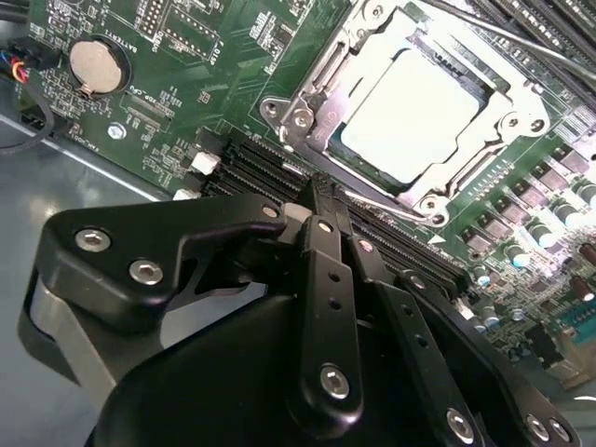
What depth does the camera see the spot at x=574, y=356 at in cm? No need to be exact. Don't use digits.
twenty centimetres
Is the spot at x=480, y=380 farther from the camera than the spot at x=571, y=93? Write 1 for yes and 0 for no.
0
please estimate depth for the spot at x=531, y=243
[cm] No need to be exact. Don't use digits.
eighteen centimetres
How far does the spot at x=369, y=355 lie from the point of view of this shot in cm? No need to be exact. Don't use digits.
eight centimetres
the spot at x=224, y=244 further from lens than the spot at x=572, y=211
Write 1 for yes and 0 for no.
0
